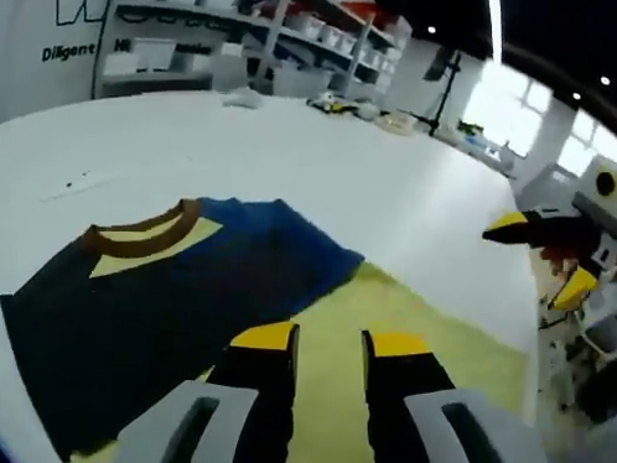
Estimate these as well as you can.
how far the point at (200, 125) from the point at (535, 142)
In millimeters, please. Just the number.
5848
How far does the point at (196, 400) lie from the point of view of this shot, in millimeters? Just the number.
59
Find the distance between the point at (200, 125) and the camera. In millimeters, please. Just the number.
547
